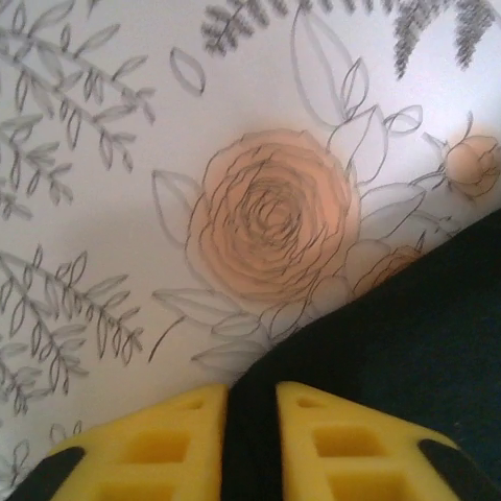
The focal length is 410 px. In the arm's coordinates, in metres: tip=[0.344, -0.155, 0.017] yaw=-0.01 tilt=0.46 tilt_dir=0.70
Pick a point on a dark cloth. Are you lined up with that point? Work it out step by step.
Dark cloth: pixel (458, 349)
Where the gripper would land: (250, 399)
Gap right in the picture ≈ 0.056 m
Gap up in the picture ≈ 0.006 m
Picture right, in the arm's axes = (cos(yaw), sin(yaw)) = (cos(-0.01), sin(-0.01)) = (1.000, -0.010)
Picture up, in the arm's axes = (-sin(yaw), cos(yaw)) = (0.010, 1.000)
Move = gap right * picture right + gap up * picture up = 0.056 * (1.000, -0.010) + 0.006 * (0.010, 1.000) = (0.056, 0.005) m
New position = tip + move = (0.344, -0.155) + (0.056, 0.005) = (0.400, -0.150) m
Distance to move = sqrt(0.056^2 + 0.005^2) = 0.056 m
Lined up (within 0.02 m)? 0.056 >= 0.02, so no
